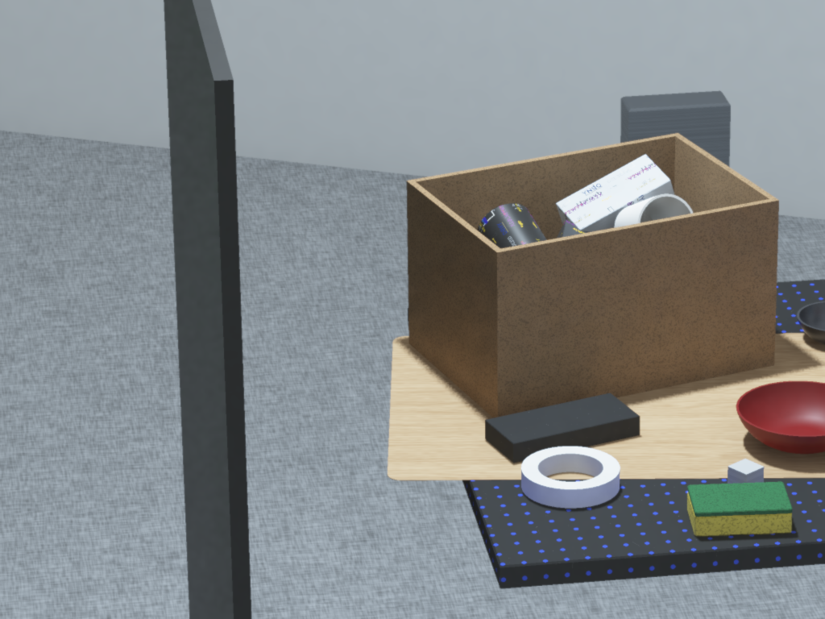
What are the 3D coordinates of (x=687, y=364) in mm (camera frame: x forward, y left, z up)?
(4447, -337, -68)

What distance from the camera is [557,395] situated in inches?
172.55

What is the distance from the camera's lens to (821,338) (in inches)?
178.50

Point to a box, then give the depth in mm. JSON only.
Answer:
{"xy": [562, 426], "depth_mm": 4285}

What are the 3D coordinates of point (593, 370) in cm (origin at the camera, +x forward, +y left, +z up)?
(439.2, -21.9, -7.4)

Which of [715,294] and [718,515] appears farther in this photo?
[715,294]

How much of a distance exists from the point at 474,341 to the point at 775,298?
384 millimetres

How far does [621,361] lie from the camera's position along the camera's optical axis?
14.450ft

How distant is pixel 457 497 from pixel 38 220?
155.1 cm

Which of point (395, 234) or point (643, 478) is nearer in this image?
point (643, 478)

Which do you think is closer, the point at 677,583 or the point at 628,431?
the point at 628,431

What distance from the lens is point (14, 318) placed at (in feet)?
22.820

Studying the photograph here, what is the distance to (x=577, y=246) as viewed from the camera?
431.8cm

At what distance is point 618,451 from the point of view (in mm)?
4280

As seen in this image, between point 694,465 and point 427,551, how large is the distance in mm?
1830

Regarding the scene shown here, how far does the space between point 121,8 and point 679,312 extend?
3.478m

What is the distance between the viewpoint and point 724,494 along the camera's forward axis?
4.104 metres

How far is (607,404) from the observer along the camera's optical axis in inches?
170.93
